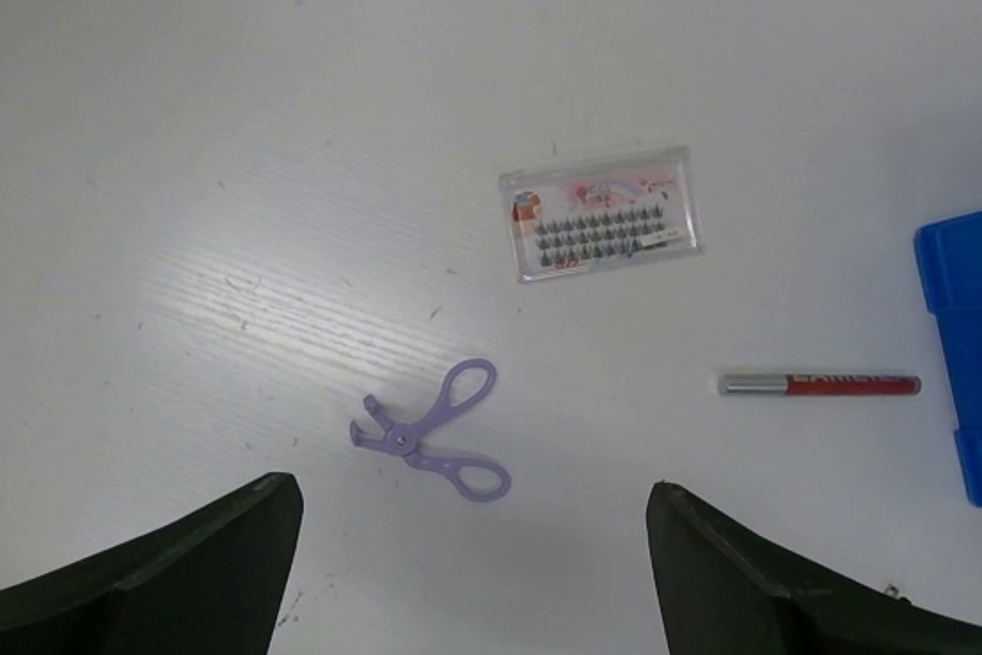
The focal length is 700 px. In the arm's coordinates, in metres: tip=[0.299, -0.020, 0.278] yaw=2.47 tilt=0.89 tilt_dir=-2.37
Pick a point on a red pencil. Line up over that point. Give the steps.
Red pencil: pixel (815, 386)
Going straight down, the gripper lands at: (420, 443)
Offset right in the picture ≈ 0.245 m
Offset up in the picture ≈ 0.036 m
Picture right, in the arm's axes = (cos(yaw), sin(yaw)) = (cos(2.47), sin(2.47)) = (-0.783, 0.622)
Picture up, in the arm's axes = (-sin(yaw), cos(yaw)) = (-0.622, -0.783)
Move = offset right × picture right + offset up × picture up = 0.245 × (-0.783, 0.622) + 0.036 × (-0.622, -0.783) = (-0.214, 0.124) m
New position = tip + move = (0.299, -0.020) + (-0.214, 0.124) = (0.085, 0.104) m
Length of the move = √((-0.214)² + 0.124²) = 0.247 m
Lined up before the move (within 0.02 m)? 0.247 ≥ 0.02, so no
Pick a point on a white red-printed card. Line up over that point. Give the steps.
White red-printed card: pixel (601, 215)
Going straight down, the gripper lands at: (420, 443)
Offset right in the picture ≈ 0.108 m
Offset up in the picture ≈ 0.138 m
Picture right, in the arm's axes = (cos(yaw), sin(yaw)) = (cos(2.47), sin(2.47)) = (-0.783, 0.622)
Picture up, in the arm's axes = (-sin(yaw), cos(yaw)) = (-0.622, -0.783)
Move = offset right × picture right + offset up × picture up = 0.108 × (-0.783, 0.622) + 0.138 × (-0.622, -0.783) = (-0.170, -0.041) m
New position = tip + move = (0.299, -0.020) + (-0.170, -0.041) = (0.129, -0.061) m
Length of the move = √((-0.170)² + (-0.041)²) = 0.175 m
Lined up before the move (within 0.02 m)? 0.175 ≥ 0.02, so no
